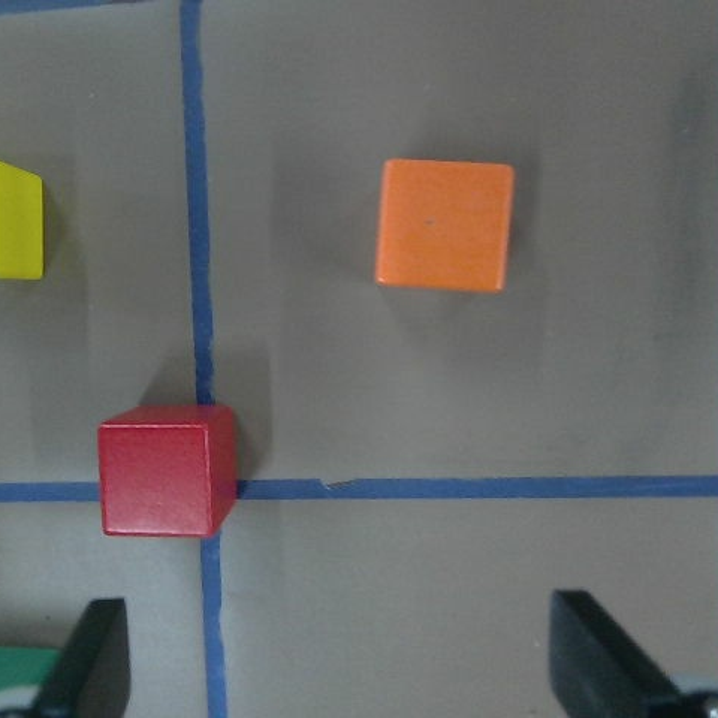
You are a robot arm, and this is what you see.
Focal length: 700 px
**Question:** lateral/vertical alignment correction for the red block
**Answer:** left by 6.0 centimeters, up by 0.2 centimeters

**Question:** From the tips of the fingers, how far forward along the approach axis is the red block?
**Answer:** 13.1 centimeters

